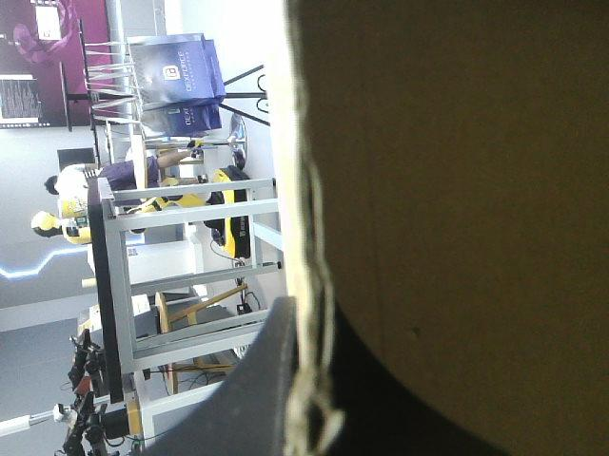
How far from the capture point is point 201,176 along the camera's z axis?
3.56 m

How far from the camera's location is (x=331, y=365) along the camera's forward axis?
83mm

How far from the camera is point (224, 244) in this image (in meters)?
2.86

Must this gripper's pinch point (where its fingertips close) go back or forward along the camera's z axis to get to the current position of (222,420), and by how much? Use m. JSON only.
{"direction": "back", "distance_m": 0.053}

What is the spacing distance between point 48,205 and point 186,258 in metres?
1.26

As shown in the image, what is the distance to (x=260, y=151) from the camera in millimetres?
2605

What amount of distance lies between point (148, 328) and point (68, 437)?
0.91 meters

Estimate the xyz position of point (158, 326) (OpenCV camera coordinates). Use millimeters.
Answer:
(-744, 640, 2476)

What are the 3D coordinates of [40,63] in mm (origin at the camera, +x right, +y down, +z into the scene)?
(-2078, -1134, 3799)

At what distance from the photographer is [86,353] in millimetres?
1978

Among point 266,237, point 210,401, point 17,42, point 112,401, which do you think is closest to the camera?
point 210,401

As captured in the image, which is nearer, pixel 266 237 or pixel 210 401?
pixel 210 401

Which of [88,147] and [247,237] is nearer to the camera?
[247,237]

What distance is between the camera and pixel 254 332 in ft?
5.76

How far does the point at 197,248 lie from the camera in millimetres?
3830

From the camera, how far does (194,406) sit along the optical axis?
5.472 feet

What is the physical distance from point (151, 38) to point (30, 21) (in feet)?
8.85

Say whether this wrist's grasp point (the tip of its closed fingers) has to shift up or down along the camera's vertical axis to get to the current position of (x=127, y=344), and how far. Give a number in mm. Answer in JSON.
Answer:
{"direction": "down", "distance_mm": 434}

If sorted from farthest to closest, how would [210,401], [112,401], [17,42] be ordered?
[17,42] → [112,401] → [210,401]

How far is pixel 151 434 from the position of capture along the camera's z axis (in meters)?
1.58

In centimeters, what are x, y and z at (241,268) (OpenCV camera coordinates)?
(-32.1, 34.5, 253.5)

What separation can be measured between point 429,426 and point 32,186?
4442 mm

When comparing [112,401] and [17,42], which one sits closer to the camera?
[112,401]

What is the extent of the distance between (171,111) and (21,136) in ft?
8.94

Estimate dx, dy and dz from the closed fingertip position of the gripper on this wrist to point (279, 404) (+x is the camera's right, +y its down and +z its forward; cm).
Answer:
(-0.5, -0.2, -4.9)

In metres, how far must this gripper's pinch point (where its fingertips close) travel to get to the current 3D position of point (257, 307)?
2.88

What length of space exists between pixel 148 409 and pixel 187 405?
135 mm
